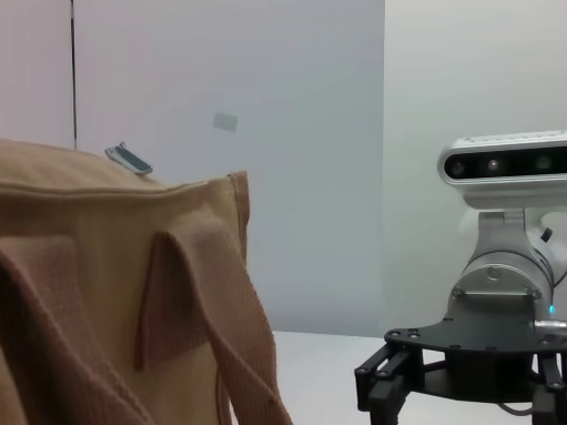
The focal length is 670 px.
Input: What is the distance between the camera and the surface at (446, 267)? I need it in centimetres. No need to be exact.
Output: 179 centimetres, roughly.
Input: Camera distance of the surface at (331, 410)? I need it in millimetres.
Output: Looks like 688 millimetres.
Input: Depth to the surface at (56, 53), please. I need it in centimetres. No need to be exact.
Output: Close to 96 centimetres.
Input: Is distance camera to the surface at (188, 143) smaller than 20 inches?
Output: No.
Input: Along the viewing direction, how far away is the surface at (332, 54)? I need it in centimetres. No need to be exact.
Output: The camera is 92 centimetres from the surface at (332, 54).
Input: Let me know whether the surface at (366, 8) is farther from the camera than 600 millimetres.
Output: Yes.
